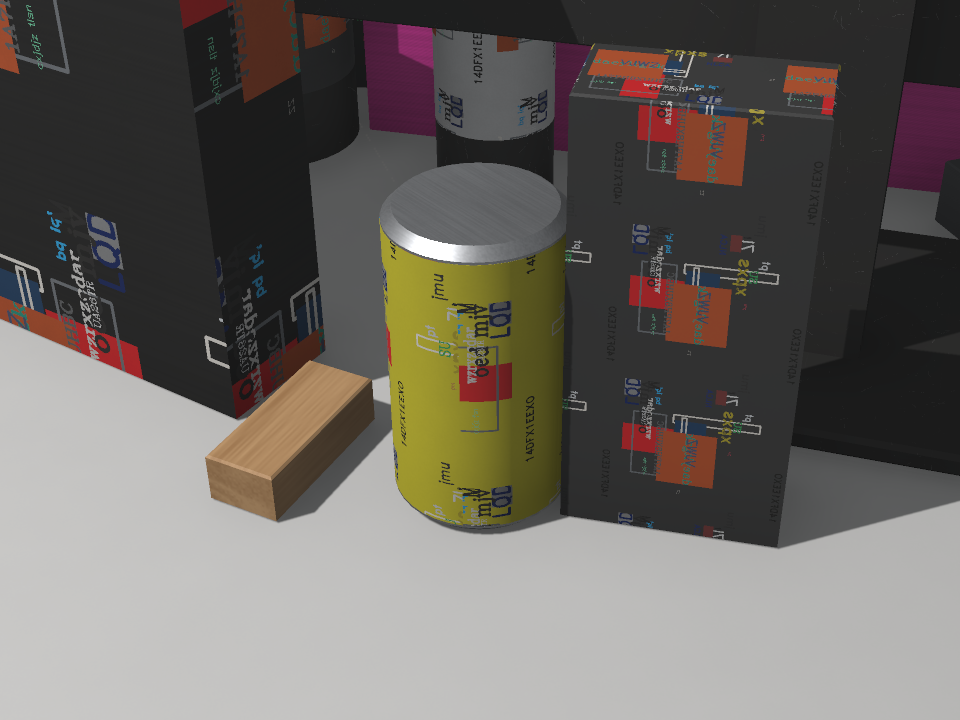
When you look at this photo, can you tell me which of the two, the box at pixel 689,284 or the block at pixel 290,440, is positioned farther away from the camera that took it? I think the block.
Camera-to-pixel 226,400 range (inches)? 23.9 in from the camera.
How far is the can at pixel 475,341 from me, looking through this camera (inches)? Close to 19.7 in.
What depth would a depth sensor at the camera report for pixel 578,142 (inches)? 18.4 in, roughly.
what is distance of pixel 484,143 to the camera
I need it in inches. 28.6 in, roughly.
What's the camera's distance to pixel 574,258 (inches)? Pixel 574,258 sits about 19.4 in away.
